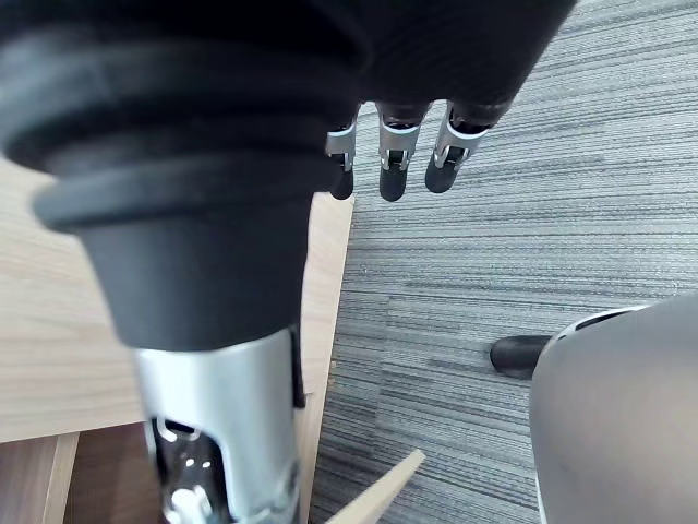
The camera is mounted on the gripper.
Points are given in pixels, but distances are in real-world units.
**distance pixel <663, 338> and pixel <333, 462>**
approximately 66.1 cm

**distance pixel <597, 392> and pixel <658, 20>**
approximately 78.5 cm

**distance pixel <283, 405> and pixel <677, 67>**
approximately 81.6 cm

